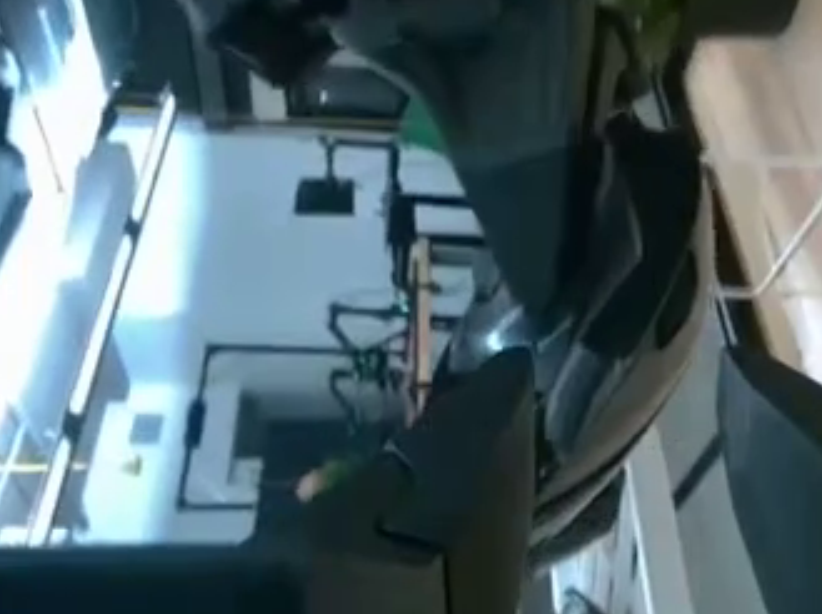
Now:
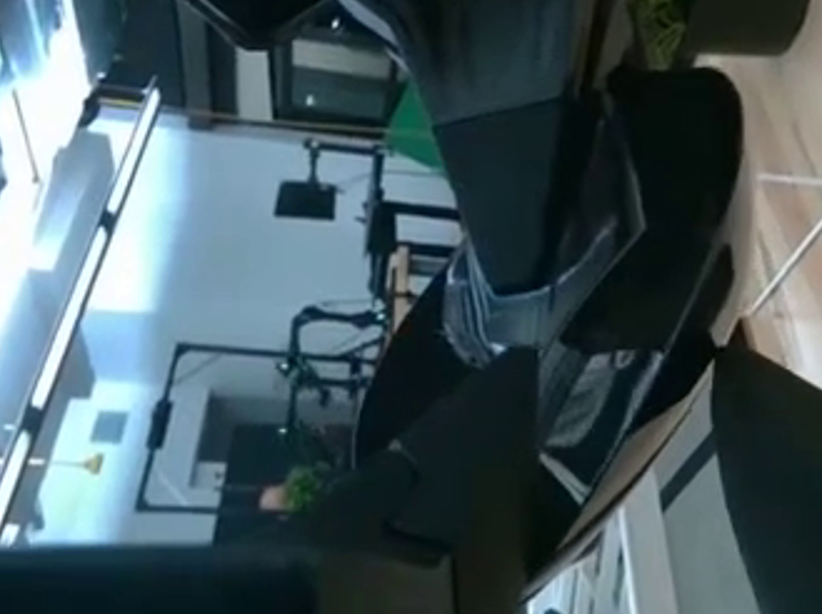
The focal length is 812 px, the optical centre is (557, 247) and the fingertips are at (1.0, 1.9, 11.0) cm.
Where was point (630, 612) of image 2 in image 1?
[645, 594]
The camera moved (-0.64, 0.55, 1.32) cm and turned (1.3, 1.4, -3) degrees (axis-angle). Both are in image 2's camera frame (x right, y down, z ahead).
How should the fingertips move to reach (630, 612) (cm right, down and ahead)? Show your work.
Match in image 1: (645, 594)
Lens distortion: small
Without the rotation = (645, 594) rotated by (-1.3, -1.4, 3) degrees = (607, 619)
Parallax in x = 607 − 630 = -23 px
Pixels from centre = 607 − 557 = 50 px
Depth = (focal length × move right − pixels from centre × move ahead) ÷ parallax = (812 × (-0.64) − 50 × 1.32) ÷ (-23) = (-519.68 − 66) ÷ (-23) = -585.68 ÷ (-23) = 25.5 cm
Right of the camera = (x − centre x) × depth ÷ focal length = (630 − 557) × 25.5 ÷ 812 = 2.3 cm
Down from the camera = (y − centre y) × depth ÷ focal length = (612 − 247) × 25.5 ÷ 812 = 11.5 cm
Offset = (right, down, depth) − fingertips = (2.3, 11.5, 25.5) − (1.0, 1.9, 11.0) = (1.3, 9.6, 14.5) cm
Between the fingers? no
